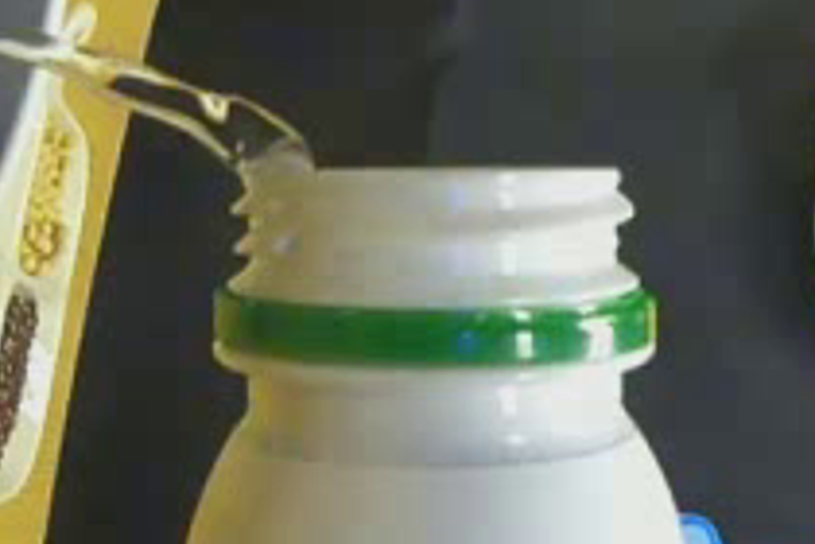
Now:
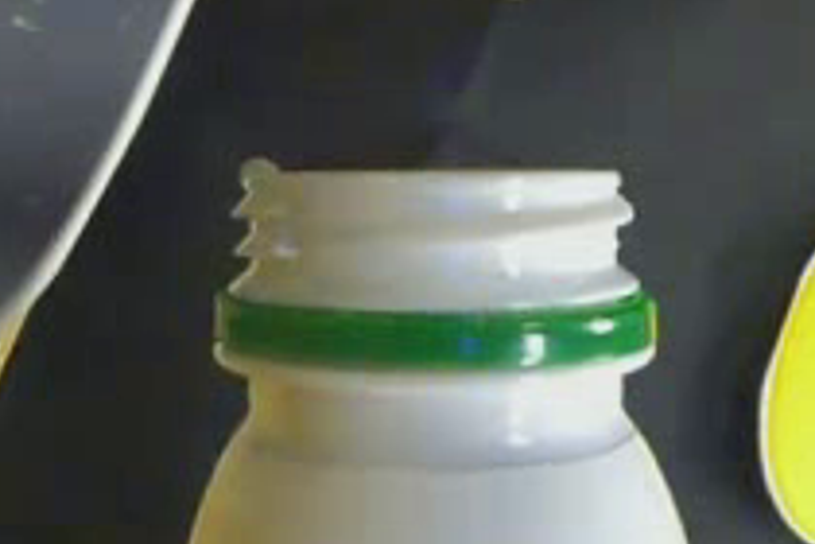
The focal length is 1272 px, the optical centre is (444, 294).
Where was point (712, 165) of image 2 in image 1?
[710, 27]
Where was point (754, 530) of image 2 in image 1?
out of view
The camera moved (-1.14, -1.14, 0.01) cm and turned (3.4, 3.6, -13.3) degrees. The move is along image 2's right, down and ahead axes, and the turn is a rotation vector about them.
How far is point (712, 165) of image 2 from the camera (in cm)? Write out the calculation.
In image 1: (710, 27)
Lens distortion: too large to triangulate
Depth: about 75.7 cm
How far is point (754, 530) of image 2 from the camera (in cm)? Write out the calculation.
In image 1: out of view, so can't triangulate
Depth: about 75.3 cm
